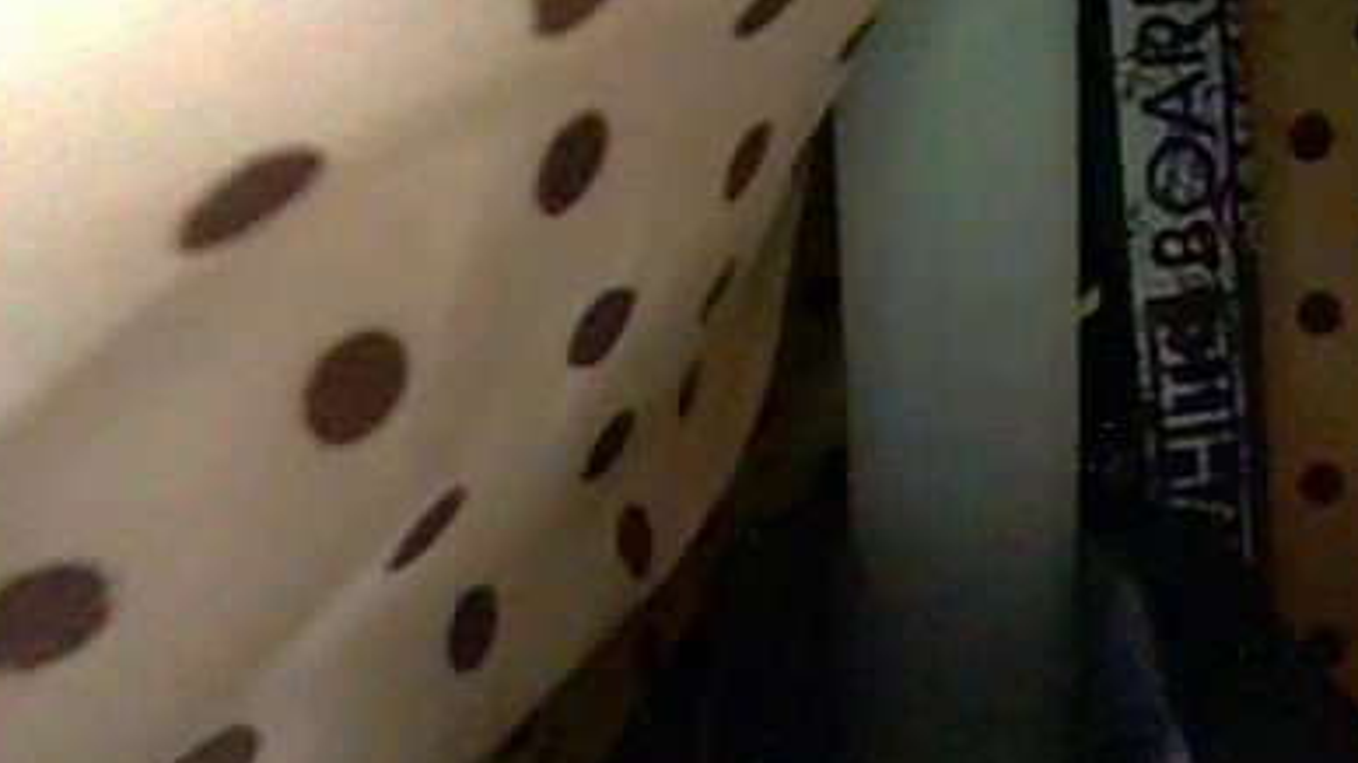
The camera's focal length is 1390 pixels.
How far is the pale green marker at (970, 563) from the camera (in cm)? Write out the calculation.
Physical size ≈ 1.4 cm
Edge pixels: (854, 565), (1074, 562)
Size in the image = √((1074 − 854)² + (565 − 562)²) = 220 px
Depth = focal length × physical size ÷ size in the image = 1390 × 1.4 ÷ 220 = 8.8 cm
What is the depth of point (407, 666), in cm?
6.6
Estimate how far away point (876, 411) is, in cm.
8.4
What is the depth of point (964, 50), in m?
0.079
